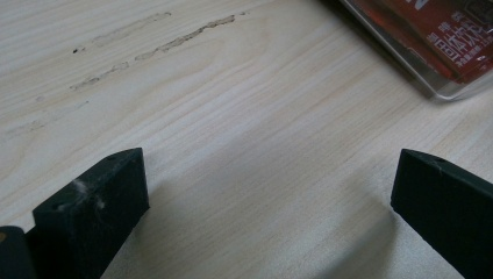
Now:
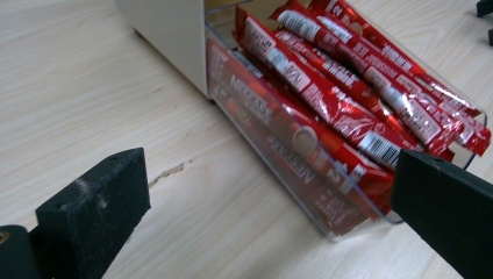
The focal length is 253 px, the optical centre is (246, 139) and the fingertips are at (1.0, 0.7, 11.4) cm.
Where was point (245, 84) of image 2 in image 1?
out of view
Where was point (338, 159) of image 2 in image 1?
out of view
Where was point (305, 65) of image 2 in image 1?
out of view
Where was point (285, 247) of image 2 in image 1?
[373, 107]
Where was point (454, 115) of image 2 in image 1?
out of view
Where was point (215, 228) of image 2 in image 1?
[279, 81]
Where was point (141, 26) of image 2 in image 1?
out of view
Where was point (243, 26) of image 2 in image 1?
out of view
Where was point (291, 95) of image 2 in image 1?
out of view
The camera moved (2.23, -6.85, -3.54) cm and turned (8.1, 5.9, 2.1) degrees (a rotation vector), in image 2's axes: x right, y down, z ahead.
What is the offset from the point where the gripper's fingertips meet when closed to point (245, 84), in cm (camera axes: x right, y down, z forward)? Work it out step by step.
Same point in image 1: out of view, so can't triangulate
Estimated depth ≈ 15.5 cm
Right of the camera = (x − centre x) × depth ÷ focal length = (245 − 246) × 15.5 ÷ 253 = -0.1 cm
Down from the camera = (y − centre y) × depth ÷ focal length = (84 − 139) × 15.5 ÷ 253 = -3.4 cm
Offset = (right, down, depth) − fingertips = (-0.1, -3.4, 15.5) − (1.0, 0.7, 11.4) = (-1.1, -4.1, 4.1) cm
Between the fingers? no
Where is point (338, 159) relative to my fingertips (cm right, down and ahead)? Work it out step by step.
Same point in image 1: out of view, so can't triangulate
Estimated depth ≈ 12.5 cm
Right of the camera = (x − centre x) × depth ÷ focal length = (338 − 246) × 12.5 ÷ 253 = 4.5 cm
Down from the camera = (y − centre y) × depth ÷ focal length = (159 − 139) × 12.5 ÷ 253 = 1.0 cm
Offset = (right, down, depth) − fingertips = (4.5, 1.0, 12.5) − (1.0, 0.7, 11.4) = (3.5, 0.3, 1.1) cm
Between the fingers? maybe
